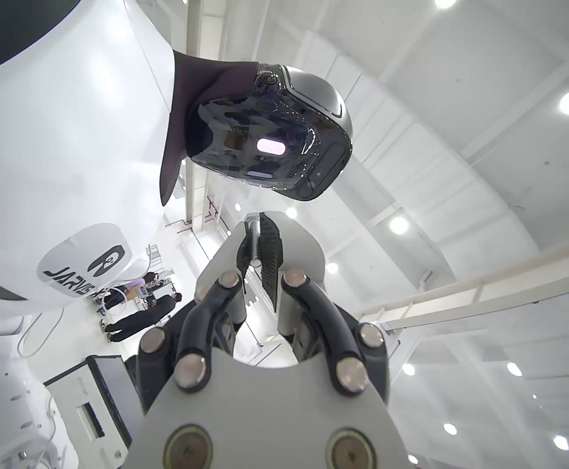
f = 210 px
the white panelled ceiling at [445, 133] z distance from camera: 2.0m
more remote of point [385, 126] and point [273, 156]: point [385, 126]
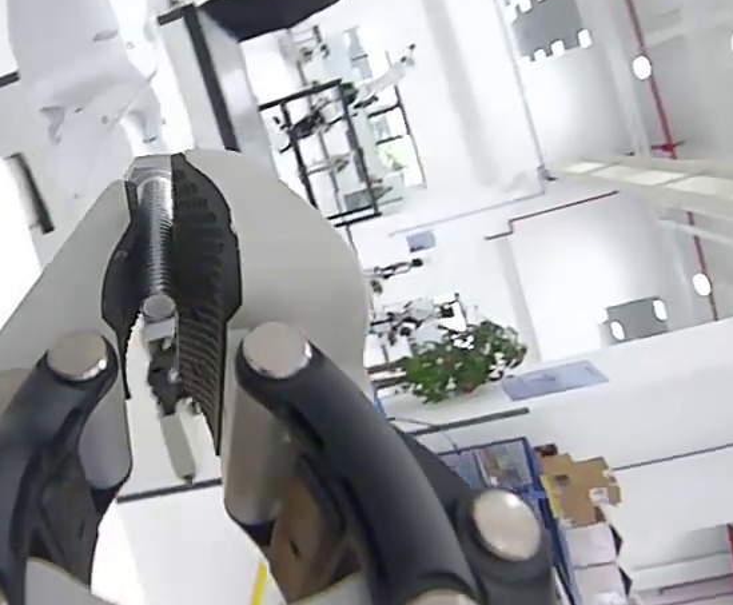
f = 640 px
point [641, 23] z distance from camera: 6.0m
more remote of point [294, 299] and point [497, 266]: point [497, 266]
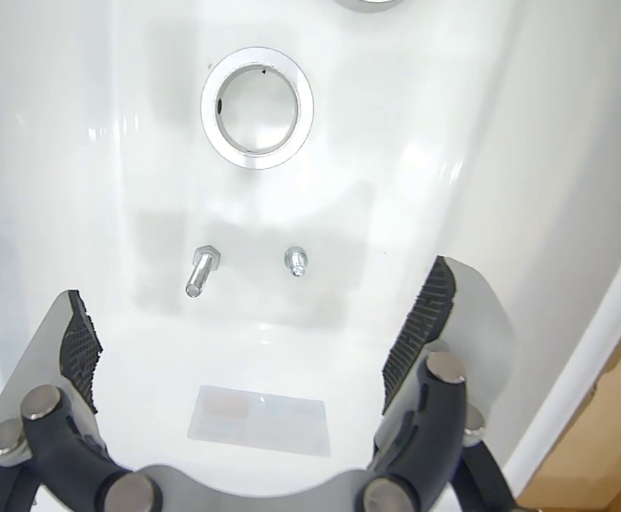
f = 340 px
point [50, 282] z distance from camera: 0.2m
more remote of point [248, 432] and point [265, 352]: point [265, 352]
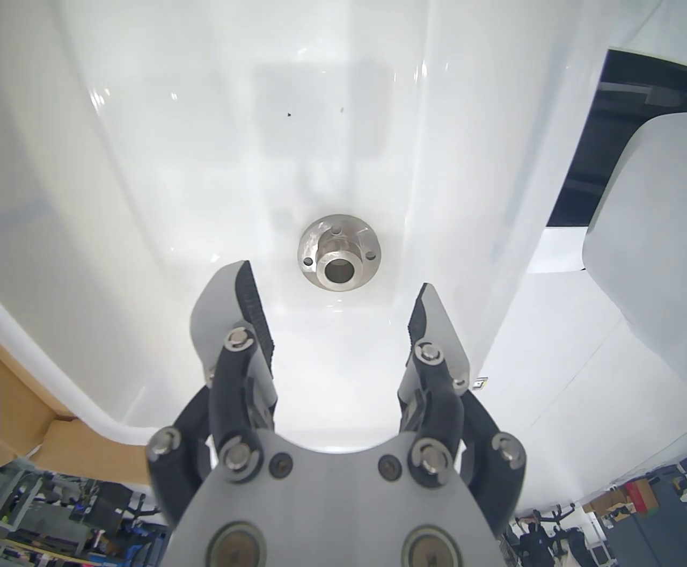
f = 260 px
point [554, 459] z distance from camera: 2.3m
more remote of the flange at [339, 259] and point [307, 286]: point [307, 286]
